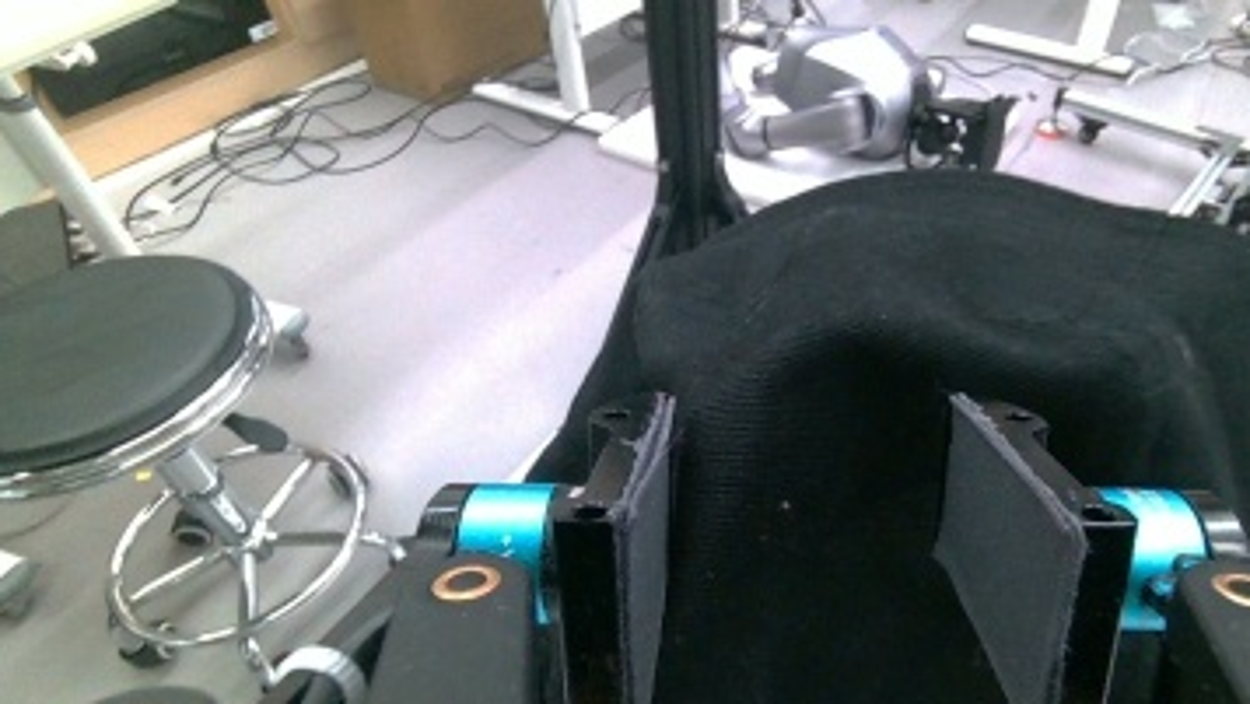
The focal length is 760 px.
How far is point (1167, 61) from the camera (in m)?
2.244
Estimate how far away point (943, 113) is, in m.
1.697
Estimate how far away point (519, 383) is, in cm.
135.7
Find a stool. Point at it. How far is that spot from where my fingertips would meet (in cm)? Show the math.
Where the fingertips would meet: at (804, 462), depth ~ 11.2 cm
Stool: at (131, 337), depth ~ 73.8 cm
Ahead = object depth - fingertip depth = 73.8 - 11.2 = 62.6 cm
Right of the fingertips ~ -60.1 cm
Down from the fingertips ~ -8.5 cm
Distance = sqrt(ahead**2 + right**2 + down**2) = sqrt(62.6**2 + (-60.1)**2 + (-8.5)**2) = 87.2 cm
